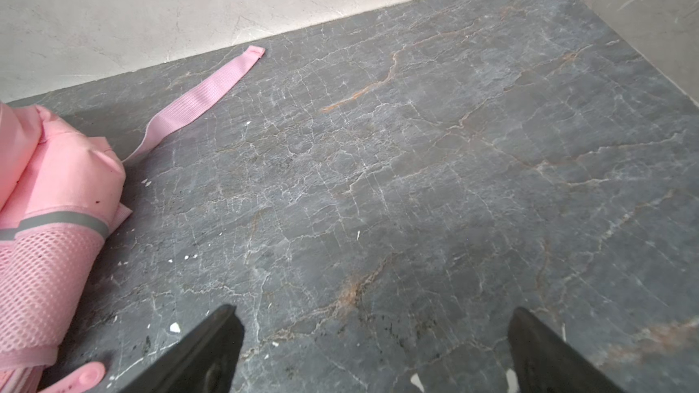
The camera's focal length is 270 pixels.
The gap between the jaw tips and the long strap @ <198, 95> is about 32 centimetres.
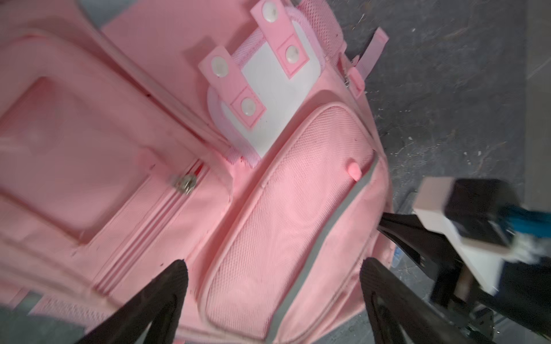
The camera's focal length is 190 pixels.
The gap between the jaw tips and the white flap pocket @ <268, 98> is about 12 centimetres.
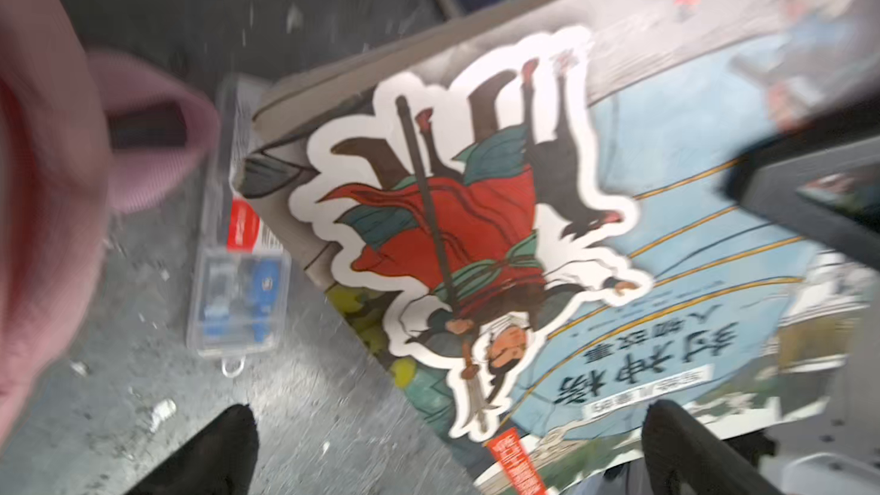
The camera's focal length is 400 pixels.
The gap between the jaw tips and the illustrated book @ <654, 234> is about 8 centimetres.
